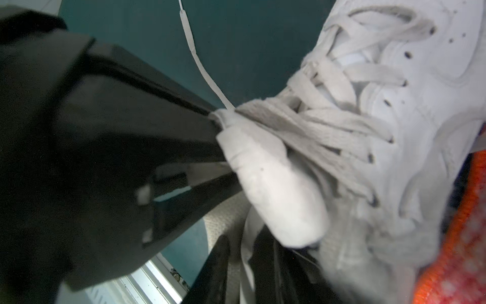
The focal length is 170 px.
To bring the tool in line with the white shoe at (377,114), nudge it right.
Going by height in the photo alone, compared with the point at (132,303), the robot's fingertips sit higher.
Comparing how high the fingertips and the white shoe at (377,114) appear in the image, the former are lower.
